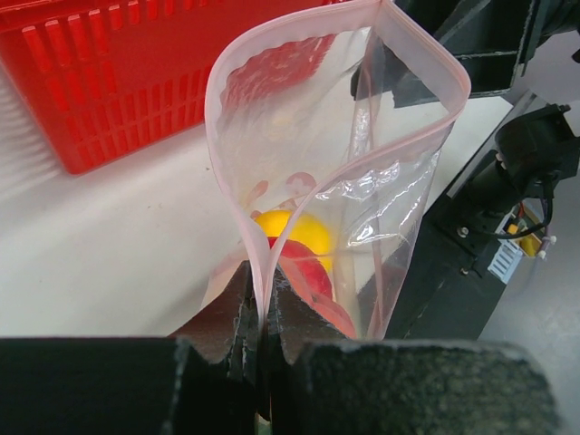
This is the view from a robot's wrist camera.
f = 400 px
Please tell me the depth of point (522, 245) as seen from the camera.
56 cm

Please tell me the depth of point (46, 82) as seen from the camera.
30 cm

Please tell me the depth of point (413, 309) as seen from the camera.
47 cm

